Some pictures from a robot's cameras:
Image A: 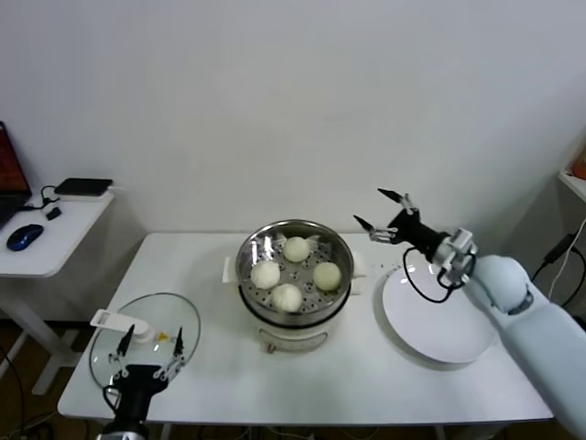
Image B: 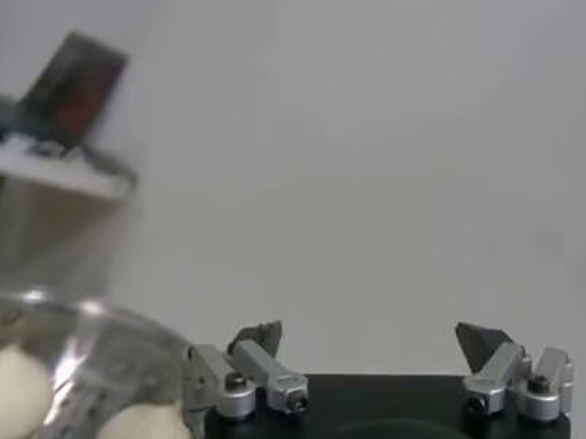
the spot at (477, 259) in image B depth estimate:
470 mm.
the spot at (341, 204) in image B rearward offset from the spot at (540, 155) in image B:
152 mm.
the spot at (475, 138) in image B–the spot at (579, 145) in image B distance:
110 mm.
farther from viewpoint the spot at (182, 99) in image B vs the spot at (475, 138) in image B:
The spot at (182, 99) in image B.
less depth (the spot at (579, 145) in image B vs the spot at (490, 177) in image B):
The spot at (579, 145) in image B.
